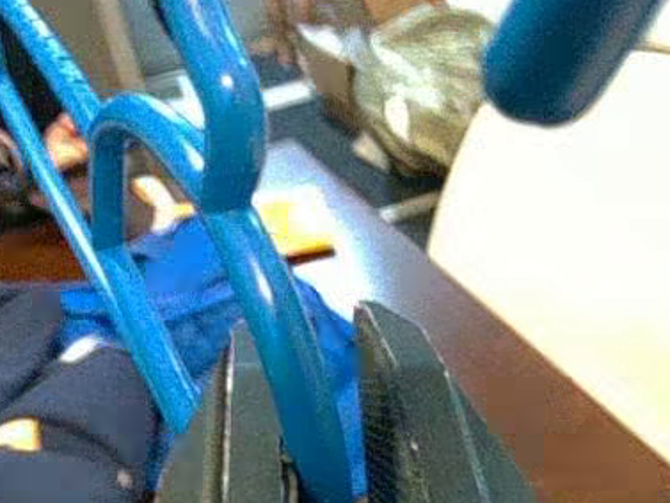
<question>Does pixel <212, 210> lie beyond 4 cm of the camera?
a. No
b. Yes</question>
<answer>b</answer>
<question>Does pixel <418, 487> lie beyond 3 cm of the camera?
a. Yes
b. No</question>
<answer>a</answer>
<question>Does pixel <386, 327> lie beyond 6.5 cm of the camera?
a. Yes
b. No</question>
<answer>a</answer>
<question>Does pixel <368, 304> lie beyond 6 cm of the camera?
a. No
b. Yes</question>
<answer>b</answer>
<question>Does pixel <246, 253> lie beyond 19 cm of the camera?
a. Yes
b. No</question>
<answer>b</answer>
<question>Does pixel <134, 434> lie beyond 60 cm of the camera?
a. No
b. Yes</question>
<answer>a</answer>
